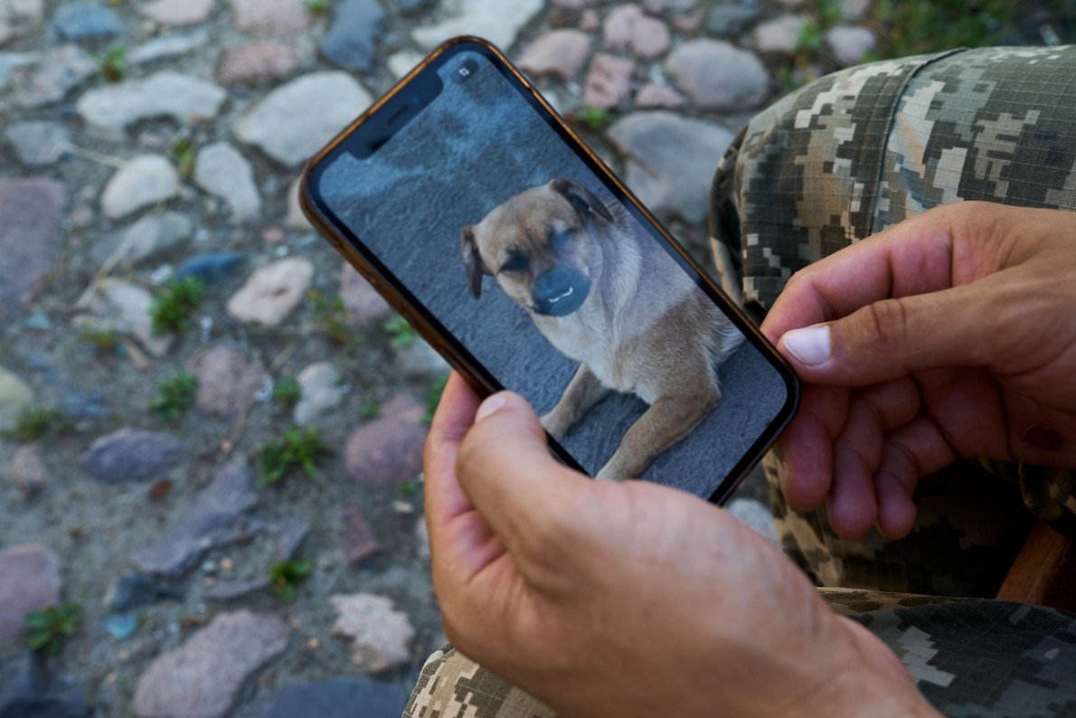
The smartphone at (545, 278) from the spot at pixel (639, 256), distance?
A. 17 mm
B. 31 mm
B
Depth to the spot at pixel (639, 256), please.
A. 421 mm
B. 221 mm
A
Report the depth value at the spot at pixel (477, 560).
A. 365 mm
B. 182 mm
A
Answer this for the image: the smartphone at (545, 278) closer to the camera than the spot at pixel (128, 600)?
A. Yes
B. No
A
the depth at the spot at pixel (924, 150)?
A. 2291 mm
B. 426 mm
C. 1307 mm
D. 746 mm
B
